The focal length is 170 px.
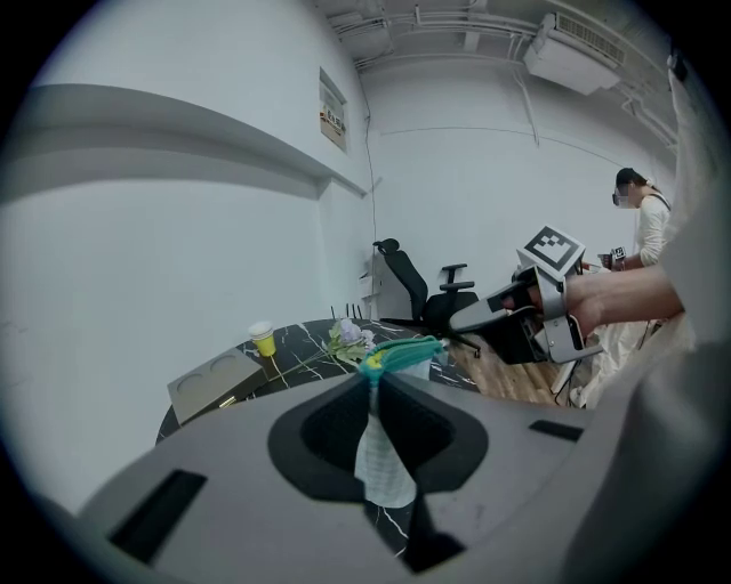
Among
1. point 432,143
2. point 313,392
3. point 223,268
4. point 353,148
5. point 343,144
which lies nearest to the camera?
point 313,392

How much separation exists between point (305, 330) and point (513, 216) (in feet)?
6.690

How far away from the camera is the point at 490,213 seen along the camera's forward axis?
1.411m

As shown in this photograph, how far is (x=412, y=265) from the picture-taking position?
1737 mm

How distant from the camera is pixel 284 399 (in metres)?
0.065

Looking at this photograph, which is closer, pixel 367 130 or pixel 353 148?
pixel 353 148

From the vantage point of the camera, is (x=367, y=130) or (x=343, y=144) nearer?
(x=343, y=144)

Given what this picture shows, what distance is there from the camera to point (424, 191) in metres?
1.514

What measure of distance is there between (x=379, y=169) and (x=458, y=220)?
0.946m

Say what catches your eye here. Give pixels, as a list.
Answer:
- fabric (384, 462)

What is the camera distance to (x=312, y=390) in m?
0.076

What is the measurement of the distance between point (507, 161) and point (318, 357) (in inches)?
88.54

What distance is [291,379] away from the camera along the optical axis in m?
0.404

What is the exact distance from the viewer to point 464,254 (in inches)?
63.27

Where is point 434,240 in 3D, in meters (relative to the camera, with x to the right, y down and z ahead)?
(0.657, -0.500, 1.642)

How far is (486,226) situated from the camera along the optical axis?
1461mm

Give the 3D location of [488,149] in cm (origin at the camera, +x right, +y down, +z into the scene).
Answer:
(117.5, -138.6, 121.7)

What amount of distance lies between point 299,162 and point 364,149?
3.521 ft
